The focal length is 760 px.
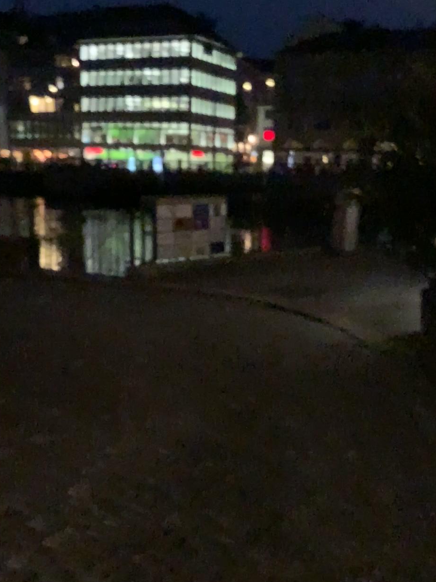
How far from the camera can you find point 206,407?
4404 millimetres

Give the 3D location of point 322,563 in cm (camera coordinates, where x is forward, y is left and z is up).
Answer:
(263, -37, -97)

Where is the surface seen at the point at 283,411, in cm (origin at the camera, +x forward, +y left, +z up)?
(437, -39, -70)

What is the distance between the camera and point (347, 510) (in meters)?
3.08

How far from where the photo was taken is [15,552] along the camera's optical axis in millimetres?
2634

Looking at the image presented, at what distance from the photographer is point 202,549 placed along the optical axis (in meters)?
2.71

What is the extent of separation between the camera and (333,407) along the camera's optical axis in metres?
4.47

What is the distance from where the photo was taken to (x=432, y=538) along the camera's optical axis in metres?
2.84

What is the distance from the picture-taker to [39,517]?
2.93 metres

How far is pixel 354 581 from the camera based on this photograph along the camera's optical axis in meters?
2.51

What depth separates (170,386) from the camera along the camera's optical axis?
4.83 metres

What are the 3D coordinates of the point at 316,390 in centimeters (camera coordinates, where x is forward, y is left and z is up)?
(484, -63, -64)
